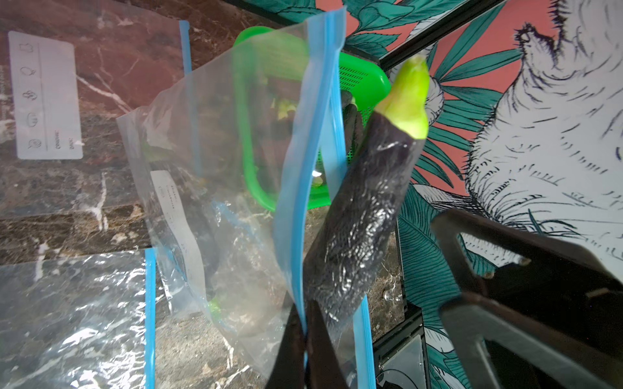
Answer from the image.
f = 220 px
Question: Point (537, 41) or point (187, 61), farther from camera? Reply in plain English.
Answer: My answer is point (537, 41).

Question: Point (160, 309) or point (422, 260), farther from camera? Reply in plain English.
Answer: My answer is point (422, 260).

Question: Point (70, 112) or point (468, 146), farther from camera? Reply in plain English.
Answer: My answer is point (468, 146).

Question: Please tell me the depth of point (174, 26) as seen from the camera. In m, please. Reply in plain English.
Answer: It's 0.348 meters away.

